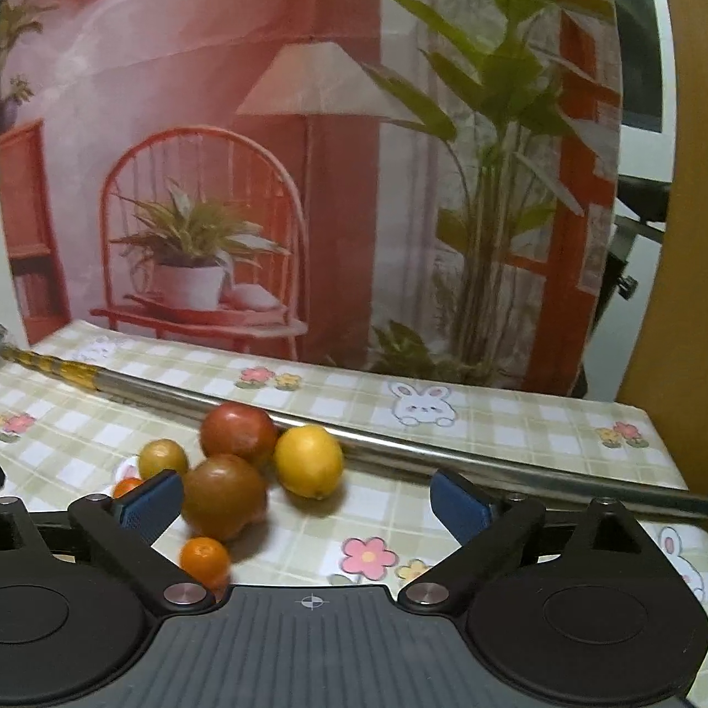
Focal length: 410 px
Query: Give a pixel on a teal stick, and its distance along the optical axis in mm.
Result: can't see any teal stick
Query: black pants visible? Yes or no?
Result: no
Query: Determine whether the yellow fruit at 308,460 is narrower than 70 millimeters. Yes or no?
Result: yes
